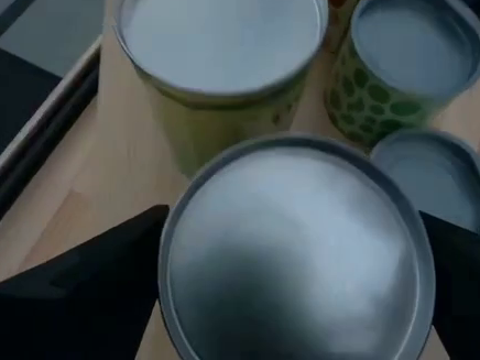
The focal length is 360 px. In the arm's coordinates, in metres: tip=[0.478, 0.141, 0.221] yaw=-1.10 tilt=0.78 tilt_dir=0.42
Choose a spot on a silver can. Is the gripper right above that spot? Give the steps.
Silver can: pixel (297, 255)
Going straight down, the gripper lands at: (292, 227)
Offset right in the picture ≈ -0.002 m
Offset up in the picture ≈ -0.013 m
Picture right, in the arm's axes = (cos(yaw), sin(yaw)) = (cos(-1.10), sin(-1.10)) = (0.454, -0.891)
Picture up, in the arm's axes = (-sin(yaw), cos(yaw)) = (0.891, 0.454)
Move = offset right × picture right + offset up × picture up = -0.002 × (0.454, -0.891) + (-0.013) × (0.891, 0.454) = (-0.012, -0.004) m
New position = tip + move = (0.478, 0.141) + (-0.012, -0.004) = (0.466, 0.137) m
Distance to move = √((-0.012)² + (-0.004)²) = 0.013 m
Lined up (within 0.02 m)? 0.013 < 0.02, so yes
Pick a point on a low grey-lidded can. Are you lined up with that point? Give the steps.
Low grey-lidded can: pixel (437, 178)
Going straight down, the gripper lands at: (292, 227)
Offset right in the picture ≈ 0.079 m
Offset up in the picture ≈ 0.038 m
Picture right, in the arm's axes = (cos(yaw), sin(yaw)) = (cos(-1.10), sin(-1.10)) = (0.454, -0.891)
Picture up, in the arm's axes = (-sin(yaw), cos(yaw)) = (0.891, 0.454)
Move = offset right × picture right + offset up × picture up = 0.079 × (0.454, -0.891) + 0.038 × (0.891, 0.454) = (0.070, -0.053) m
New position = tip + move = (0.478, 0.141) + (0.070, -0.053) = (0.548, 0.088) m
Distance to move = √(0.070² + (-0.053)²) = 0.088 m
Lined up (within 0.02 m)? 0.088 ≥ 0.02, so no
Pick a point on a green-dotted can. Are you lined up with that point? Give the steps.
Green-dotted can: pixel (406, 68)
Going straight down, the gripper lands at: (292, 227)
Offset right in the picture ≈ 0.058 m
Offset up in the picture ≈ 0.078 m
Picture right, in the arm's axes = (cos(yaw), sin(yaw)) = (cos(-1.10), sin(-1.10)) = (0.454, -0.891)
Picture up, in the arm's axes = (-sin(yaw), cos(yaw)) = (0.891, 0.454)
Move = offset right × picture right + offset up × picture up = 0.058 × (0.454, -0.891) + 0.078 × (0.891, 0.454) = (0.096, -0.016) m
New position = tip + move = (0.478, 0.141) + (0.096, -0.016) = (0.574, 0.125) m
Distance to move = √(0.096² + (-0.016)²) = 0.097 m
Lined up (within 0.02 m)? 0.097 ≥ 0.02, so no
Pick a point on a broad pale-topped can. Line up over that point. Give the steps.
Broad pale-topped can: pixel (222, 31)
Going straight down, the gripper lands at: (292, 227)
Offset right in the picture ≈ -0.023 m
Offset up in the picture ≈ 0.057 m
Picture right, in the arm's axes = (cos(yaw), sin(yaw)) = (cos(-1.10), sin(-1.10)) = (0.454, -0.891)
Picture up, in the arm's axes = (-sin(yaw), cos(yaw)) = (0.891, 0.454)
Move = offset right × picture right + offset up × picture up = -0.023 × (0.454, -0.891) + 0.057 × (0.891, 0.454) = (0.040, 0.046) m
New position = tip + move = (0.478, 0.141) + (0.040, 0.046) = (0.518, 0.187) m
Distance to move = √(0.040² + 0.046²) = 0.061 m
Lined up to begin with (within 0.02 m)? 0.061 ≥ 0.02, so no
